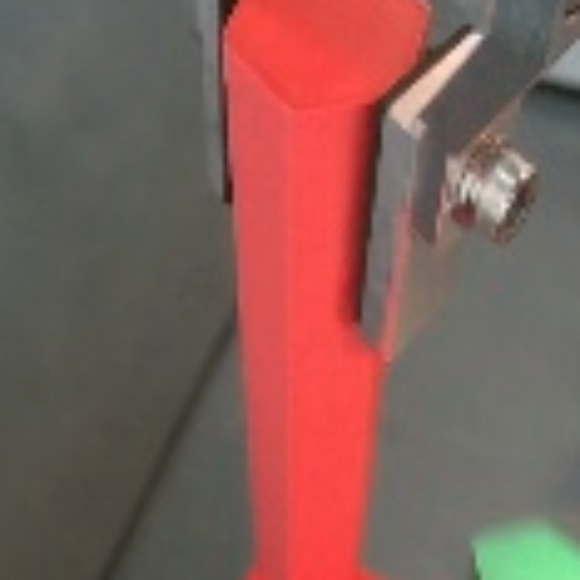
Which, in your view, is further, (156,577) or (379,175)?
(156,577)

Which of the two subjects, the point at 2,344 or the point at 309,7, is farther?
the point at 2,344

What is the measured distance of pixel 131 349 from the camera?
40.3cm

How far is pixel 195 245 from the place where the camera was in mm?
447

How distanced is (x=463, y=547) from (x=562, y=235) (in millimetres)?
189

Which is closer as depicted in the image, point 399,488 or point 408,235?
point 408,235

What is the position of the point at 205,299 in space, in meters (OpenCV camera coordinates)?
(-0.048, 0.005, 0.444)

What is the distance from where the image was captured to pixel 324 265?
14.0cm

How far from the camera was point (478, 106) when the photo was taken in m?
0.113

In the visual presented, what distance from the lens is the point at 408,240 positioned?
4.96 inches

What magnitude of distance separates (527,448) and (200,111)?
23.6cm

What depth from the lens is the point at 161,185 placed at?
439mm

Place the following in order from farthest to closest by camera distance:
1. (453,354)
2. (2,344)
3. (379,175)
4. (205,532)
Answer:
(453,354)
(205,532)
(2,344)
(379,175)

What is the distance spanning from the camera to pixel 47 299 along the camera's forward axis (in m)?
0.377

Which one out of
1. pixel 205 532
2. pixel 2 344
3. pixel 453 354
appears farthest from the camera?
pixel 453 354

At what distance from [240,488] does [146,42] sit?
0.652 feet

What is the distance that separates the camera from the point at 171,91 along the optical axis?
458 mm

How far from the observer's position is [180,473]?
405 mm

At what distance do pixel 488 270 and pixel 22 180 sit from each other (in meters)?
0.272

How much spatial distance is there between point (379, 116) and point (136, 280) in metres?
0.307

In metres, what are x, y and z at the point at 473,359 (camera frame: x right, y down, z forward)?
(0.104, 0.030, 0.442)

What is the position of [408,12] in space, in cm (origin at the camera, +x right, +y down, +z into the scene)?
(1.9, -3.3, 12.9)

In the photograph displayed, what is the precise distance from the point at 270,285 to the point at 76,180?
0.279 metres
